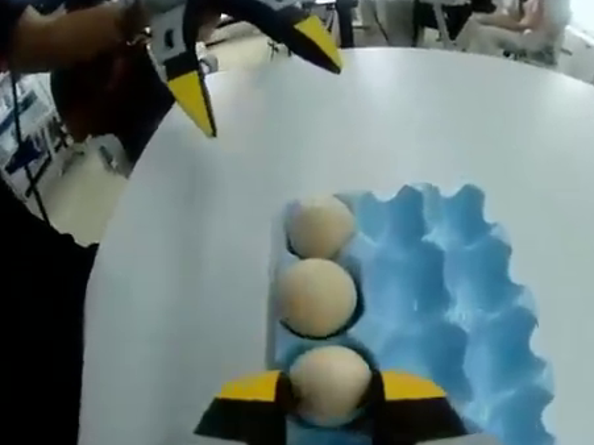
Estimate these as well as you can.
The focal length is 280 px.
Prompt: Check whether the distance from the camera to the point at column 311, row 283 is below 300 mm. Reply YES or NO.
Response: YES

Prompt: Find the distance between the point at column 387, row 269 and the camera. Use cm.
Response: 15.0 cm

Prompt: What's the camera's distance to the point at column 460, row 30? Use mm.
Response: 1430 mm

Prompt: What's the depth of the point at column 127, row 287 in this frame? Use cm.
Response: 21.3 cm

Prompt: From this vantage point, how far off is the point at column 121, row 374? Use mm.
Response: 164 mm

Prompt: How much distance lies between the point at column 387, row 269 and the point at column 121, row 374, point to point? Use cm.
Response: 21.6 cm

